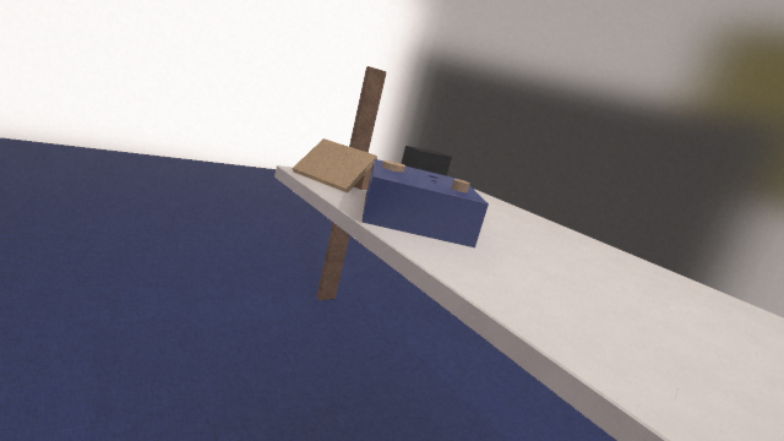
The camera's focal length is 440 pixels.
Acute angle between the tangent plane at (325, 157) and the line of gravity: 50°
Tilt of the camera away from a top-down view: 75°
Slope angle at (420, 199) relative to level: 90°
